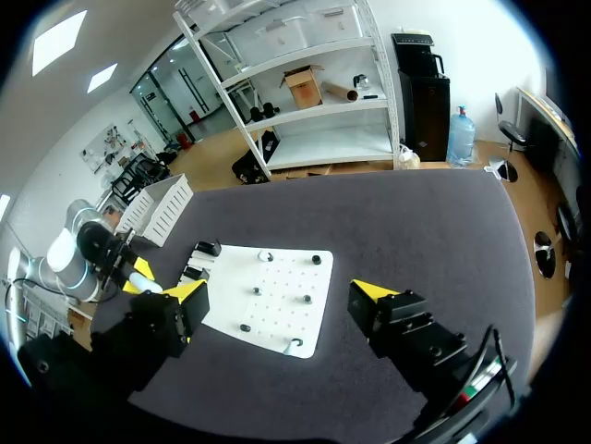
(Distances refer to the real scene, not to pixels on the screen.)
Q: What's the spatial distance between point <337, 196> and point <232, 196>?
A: 27.4 centimetres
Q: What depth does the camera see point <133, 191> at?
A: 232.5 centimetres
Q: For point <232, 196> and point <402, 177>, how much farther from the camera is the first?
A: 16.7 centimetres
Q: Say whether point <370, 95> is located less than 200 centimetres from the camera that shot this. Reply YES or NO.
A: YES
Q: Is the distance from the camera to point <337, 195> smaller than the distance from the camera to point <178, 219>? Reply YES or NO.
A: YES
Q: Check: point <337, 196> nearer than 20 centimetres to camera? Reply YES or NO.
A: NO
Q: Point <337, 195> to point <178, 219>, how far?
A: 46.2 centimetres
